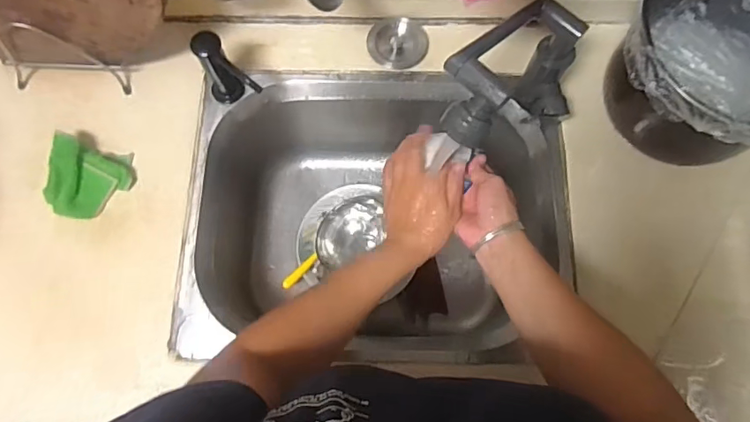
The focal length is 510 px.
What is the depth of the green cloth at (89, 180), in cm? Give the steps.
Endpoints: (47, 175), (136, 175)
True size ≈ 11.6 cm
Size in pixels = 136 - 47 = 89 px
Distance = focal length * true size / size in pixels = 510 * 11.6 / 89 = 66.5 cm
